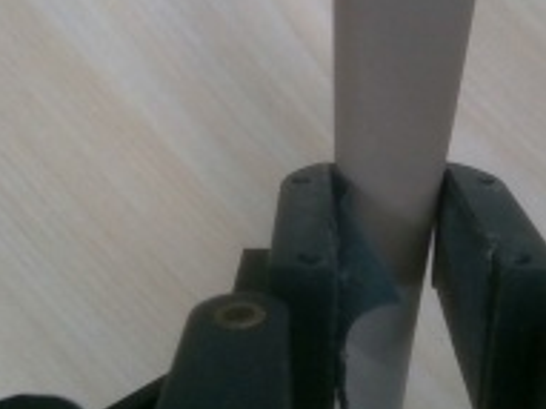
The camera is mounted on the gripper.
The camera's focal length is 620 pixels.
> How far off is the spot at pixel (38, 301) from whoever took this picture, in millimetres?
173 mm.
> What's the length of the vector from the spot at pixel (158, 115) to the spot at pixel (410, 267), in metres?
0.103 m.
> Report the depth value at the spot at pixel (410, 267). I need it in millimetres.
97 mm.
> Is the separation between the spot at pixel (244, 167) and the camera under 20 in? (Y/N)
Y.
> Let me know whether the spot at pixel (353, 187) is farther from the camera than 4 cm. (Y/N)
Y.
